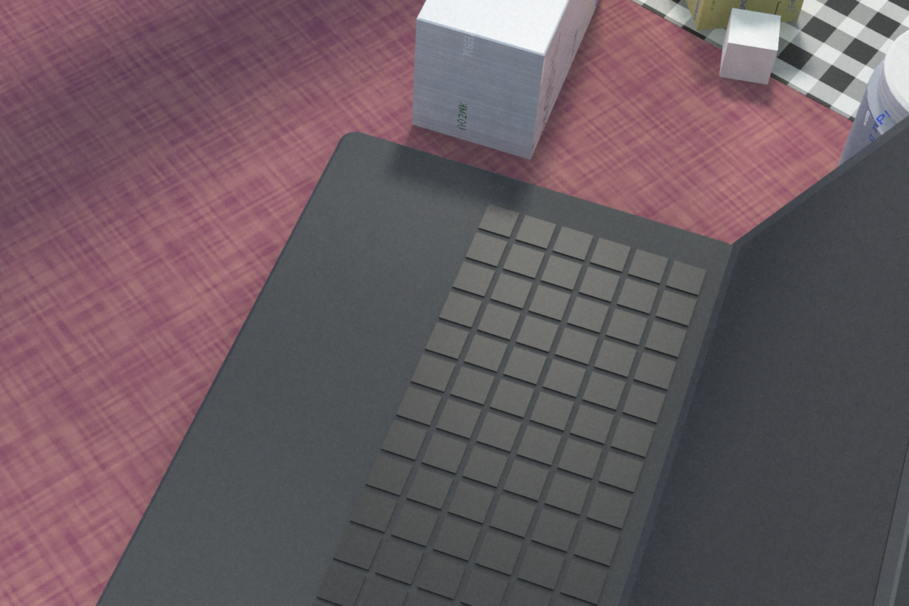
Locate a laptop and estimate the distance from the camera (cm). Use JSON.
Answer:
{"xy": [551, 404], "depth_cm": 74.6}

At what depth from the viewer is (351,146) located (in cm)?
82.9

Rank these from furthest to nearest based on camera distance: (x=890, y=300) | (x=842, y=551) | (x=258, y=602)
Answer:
(x=258, y=602) → (x=890, y=300) → (x=842, y=551)

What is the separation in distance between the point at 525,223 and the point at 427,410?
0.118 meters

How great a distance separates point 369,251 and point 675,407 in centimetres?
16.4

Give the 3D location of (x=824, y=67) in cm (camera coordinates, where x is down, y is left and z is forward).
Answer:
(-12.8, -20.1, 89.4)

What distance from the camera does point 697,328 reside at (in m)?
0.775

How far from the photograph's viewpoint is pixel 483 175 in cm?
82.3

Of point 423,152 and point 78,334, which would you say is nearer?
point 78,334

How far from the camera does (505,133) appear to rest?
2.741 ft

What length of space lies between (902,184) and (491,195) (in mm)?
220

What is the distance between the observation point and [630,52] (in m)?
0.893

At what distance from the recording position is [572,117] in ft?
2.835

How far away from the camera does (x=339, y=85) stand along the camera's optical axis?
2.851 ft

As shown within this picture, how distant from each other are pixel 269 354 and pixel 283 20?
22.6 cm

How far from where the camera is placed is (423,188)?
816 mm

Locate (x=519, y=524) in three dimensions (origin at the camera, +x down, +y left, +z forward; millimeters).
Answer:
(95, -28, 710)
